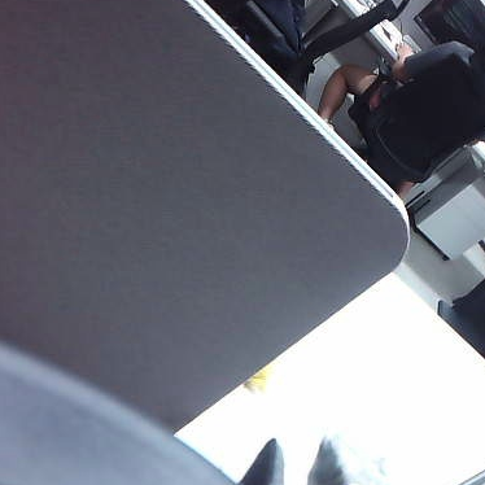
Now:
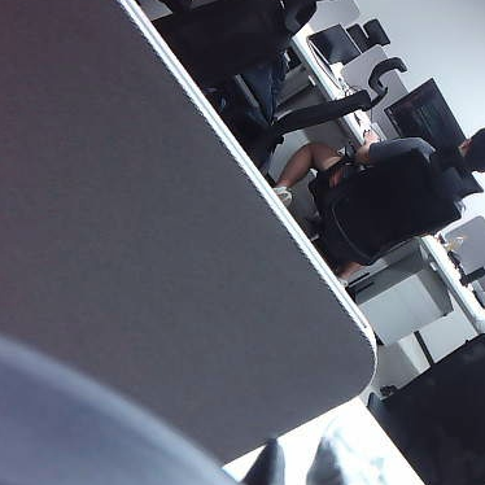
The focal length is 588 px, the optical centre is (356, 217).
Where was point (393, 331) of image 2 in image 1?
[457, 244]
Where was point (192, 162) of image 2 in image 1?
[174, 43]
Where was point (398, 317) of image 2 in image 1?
[460, 229]
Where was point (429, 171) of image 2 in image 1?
[471, 75]
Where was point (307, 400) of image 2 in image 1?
[346, 280]
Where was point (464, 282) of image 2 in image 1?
out of view
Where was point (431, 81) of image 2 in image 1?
out of view
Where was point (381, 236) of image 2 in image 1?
[430, 150]
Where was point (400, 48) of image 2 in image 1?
out of view
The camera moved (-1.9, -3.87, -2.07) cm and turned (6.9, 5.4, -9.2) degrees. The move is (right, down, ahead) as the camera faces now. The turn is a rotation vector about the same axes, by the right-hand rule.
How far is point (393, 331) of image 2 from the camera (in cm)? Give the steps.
Match in image 1: (457, 244)
Lens distortion: small
Without the rotation = (457, 244) rotated by (-6.9, -5.4, 9.2) degrees = (391, 326)
Disparity in y = 326 - 331 = -5 px, too small to triangulate
Depth ≈ 415.4 cm
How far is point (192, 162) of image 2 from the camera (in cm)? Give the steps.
Match in image 1: (174, 43)
Lens distortion: small
Without the rotation = (174, 43) rotated by (-6.9, -5.4, 9.2) degrees = (143, 82)
Disparity in y = 82 - 162 = -80 px
Pixels from centre = 82 - 217 = -135 px
Depth = (focal length · move down - pixels from centre · move ahead) / disparity = (588 · (-3.87) - (-135) · (-2.07)) / (-80) = (-2275.56 - 279.45) / (-80) = -2555.01 / (-80) = 31.9 cm
